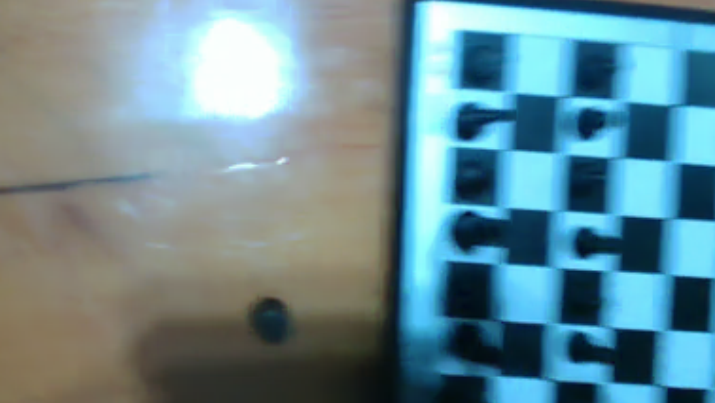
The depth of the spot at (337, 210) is 34.8 cm.
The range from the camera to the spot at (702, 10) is 36.5 cm.
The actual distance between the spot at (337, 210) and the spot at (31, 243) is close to 12.3 cm.
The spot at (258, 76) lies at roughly 34.3 cm from the camera.
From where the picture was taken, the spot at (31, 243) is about 32.6 cm away.
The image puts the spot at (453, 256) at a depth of 34.2 cm.
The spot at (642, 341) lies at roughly 35.5 cm from the camera.
